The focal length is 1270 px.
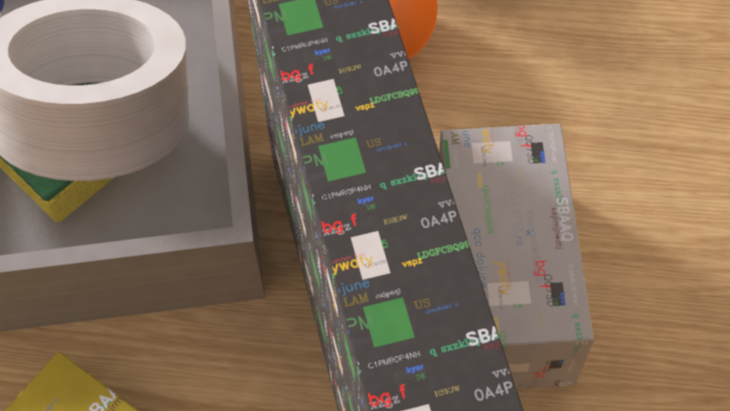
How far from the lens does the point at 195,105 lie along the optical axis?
2.503 ft

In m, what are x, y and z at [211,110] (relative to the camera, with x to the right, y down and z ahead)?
(-0.093, -0.057, 0.761)

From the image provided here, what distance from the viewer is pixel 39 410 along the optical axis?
65.1 cm

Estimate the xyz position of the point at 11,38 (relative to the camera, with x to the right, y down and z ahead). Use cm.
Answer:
(-18.6, -8.8, 66.6)

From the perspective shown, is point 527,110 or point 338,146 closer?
point 338,146

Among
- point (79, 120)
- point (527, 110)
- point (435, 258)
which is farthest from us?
point (527, 110)

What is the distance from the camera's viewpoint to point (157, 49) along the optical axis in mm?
665

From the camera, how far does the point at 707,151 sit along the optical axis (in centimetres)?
74.8

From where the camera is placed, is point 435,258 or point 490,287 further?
point 490,287

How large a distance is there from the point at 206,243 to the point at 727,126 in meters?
0.33

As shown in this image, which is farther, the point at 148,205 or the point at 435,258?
the point at 148,205

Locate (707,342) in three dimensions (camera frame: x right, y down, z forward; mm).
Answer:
(188, 75, 693)

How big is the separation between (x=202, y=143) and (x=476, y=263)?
200 mm

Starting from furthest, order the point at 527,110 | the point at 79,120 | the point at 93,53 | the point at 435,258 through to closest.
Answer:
1. the point at 527,110
2. the point at 93,53
3. the point at 79,120
4. the point at 435,258

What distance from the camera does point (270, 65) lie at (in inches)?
21.63

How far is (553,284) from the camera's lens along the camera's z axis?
24.99 inches

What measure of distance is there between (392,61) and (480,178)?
6.52 inches

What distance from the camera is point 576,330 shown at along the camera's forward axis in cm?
62.4

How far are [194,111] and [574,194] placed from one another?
0.760ft

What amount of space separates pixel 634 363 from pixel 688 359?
0.097ft

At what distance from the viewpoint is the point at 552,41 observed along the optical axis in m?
0.79

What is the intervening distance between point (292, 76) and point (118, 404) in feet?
0.76

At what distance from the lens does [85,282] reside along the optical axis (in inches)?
25.93
